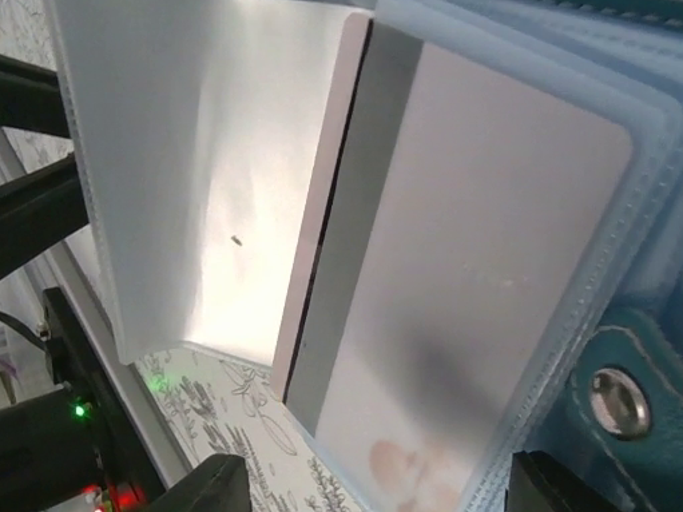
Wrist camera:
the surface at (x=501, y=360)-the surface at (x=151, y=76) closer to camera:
surface at (x=501, y=360)
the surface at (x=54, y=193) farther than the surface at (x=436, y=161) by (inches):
2.1
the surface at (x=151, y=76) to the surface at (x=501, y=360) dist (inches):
3.5
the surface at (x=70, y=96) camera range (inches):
4.6
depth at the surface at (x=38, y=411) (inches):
12.8
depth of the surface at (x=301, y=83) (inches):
4.6
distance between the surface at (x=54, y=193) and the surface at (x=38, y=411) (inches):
9.2
